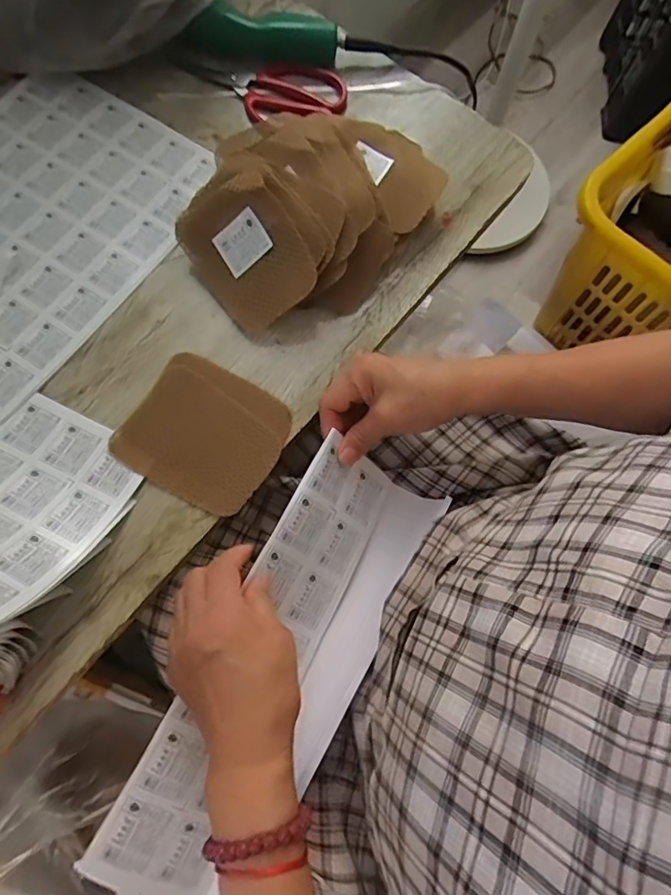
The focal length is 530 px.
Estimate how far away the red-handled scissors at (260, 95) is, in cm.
54.6
